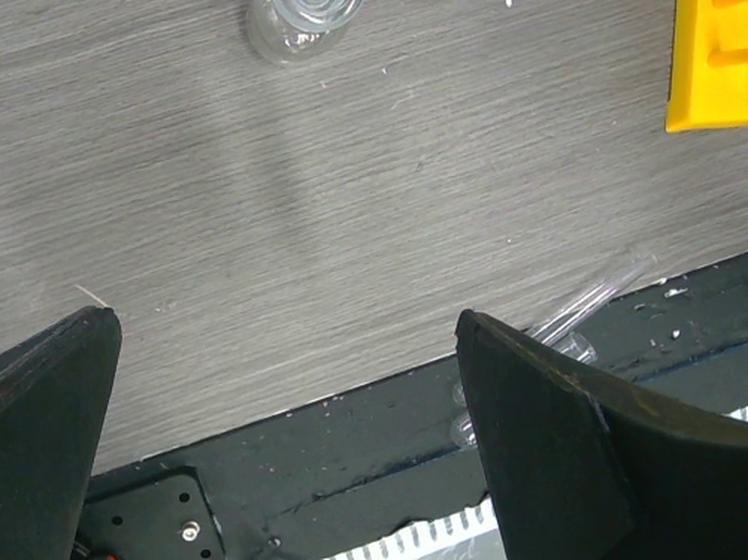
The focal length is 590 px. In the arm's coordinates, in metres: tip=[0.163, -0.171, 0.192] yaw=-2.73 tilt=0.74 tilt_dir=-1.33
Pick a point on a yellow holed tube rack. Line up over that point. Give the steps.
Yellow holed tube rack: pixel (724, 35)
Going straight down, the gripper lands at: (240, 236)
Offset right in the picture ~ 0.274 m
Offset up in the picture ~ 0.114 m
Picture right, in the arm's axes = (cos(yaw), sin(yaw)) = (cos(-2.73), sin(-2.73)) = (-0.916, -0.400)
Picture up, in the arm's axes = (-sin(yaw), cos(yaw)) = (0.400, -0.916)
Move = offset right * picture right + offset up * picture up = 0.274 * (-0.916, -0.400) + 0.114 * (0.400, -0.916) = (-0.205, -0.214) m
Target = tip + move = (0.163, -0.171) + (-0.205, -0.214) = (-0.042, -0.385) m
Distance to move = sqrt((-0.205)**2 + (-0.214)**2) = 0.296 m
Lined up to begin with (within 0.02 m)? 0.296 >= 0.02, so no
